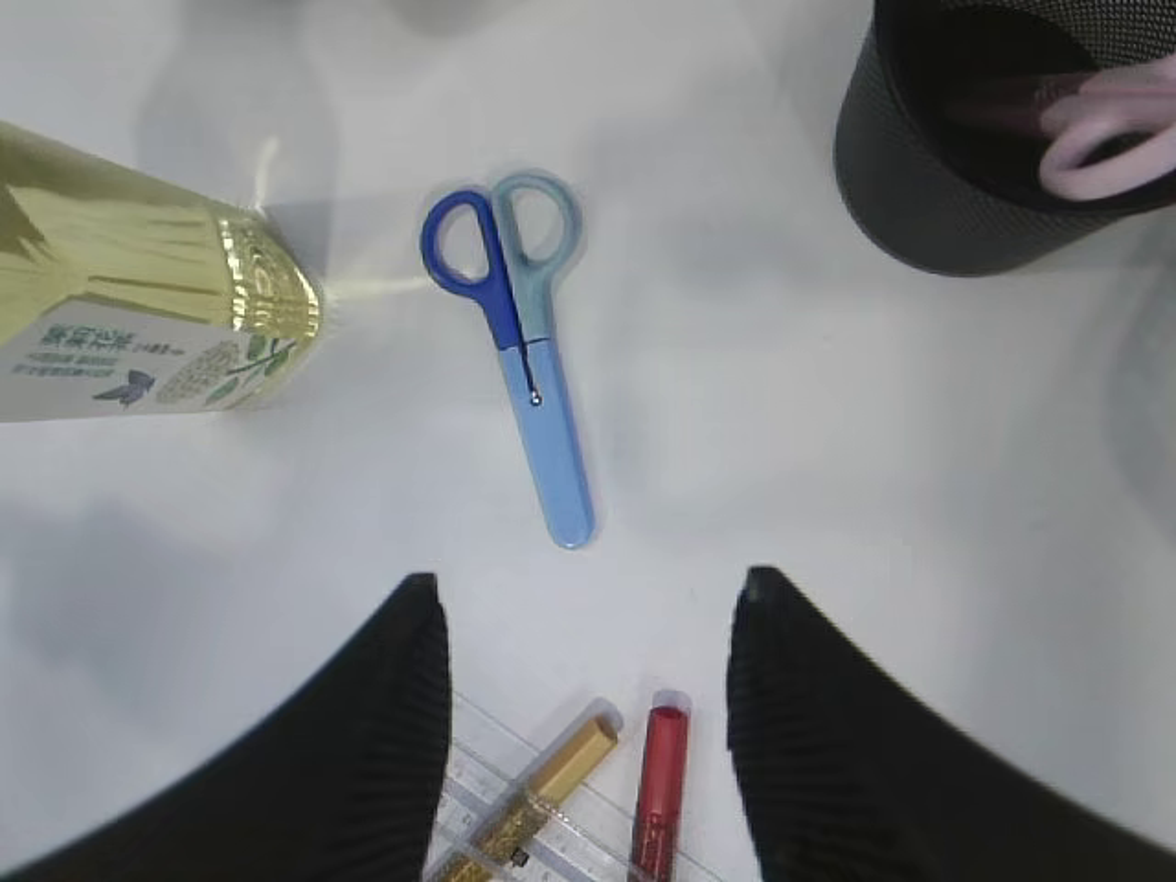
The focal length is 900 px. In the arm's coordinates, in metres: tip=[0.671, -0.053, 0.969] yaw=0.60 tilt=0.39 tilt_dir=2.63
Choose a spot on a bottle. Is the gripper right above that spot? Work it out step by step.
Bottle: pixel (153, 298)
Going straight down, the gripper lands at: (670, 446)
Error right in the image ~ -0.119 m
Error up in the image ~ 0.045 m
Image right, in the arm's axes = (cos(yaw), sin(yaw)) = (cos(0.60), sin(0.60)) = (0.825, 0.565)
Image up, in the arm's axes = (-sin(yaw), cos(yaw)) = (-0.565, 0.825)
Move = error right * image right + error up * image up = -0.119 * (0.825, 0.565) + 0.045 * (-0.565, 0.825) = (-0.124, -0.030) m
Goal = tip + move = (0.671, -0.053) + (-0.124, -0.030) = (0.547, -0.083) m
Distance to move = sqrt((-0.124)**2 + (-0.030)**2) = 0.128 m
Lined up (within 0.02 m)? 0.128 >= 0.02, so no
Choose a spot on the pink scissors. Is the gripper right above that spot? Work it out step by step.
Pink scissors: pixel (1088, 109)
Going straight down, the gripper lands at: (670, 446)
Error right in the image ~ 0.093 m
Error up in the image ~ 0.082 m
Image right, in the arm's axes = (cos(yaw), sin(yaw)) = (cos(0.60), sin(0.60)) = (0.825, 0.565)
Image up, in the arm's axes = (-sin(yaw), cos(yaw)) = (-0.565, 0.825)
Move = error right * image right + error up * image up = 0.093 * (0.825, 0.565) + 0.082 * (-0.565, 0.825) = (0.030, 0.120) m
Goal = tip + move = (0.671, -0.053) + (0.030, 0.120) = (0.701, 0.067) m
Distance to move = sqrt(0.030**2 + 0.120**2) = 0.124 m
Lined up (within 0.02 m)? 0.124 >= 0.02, so no
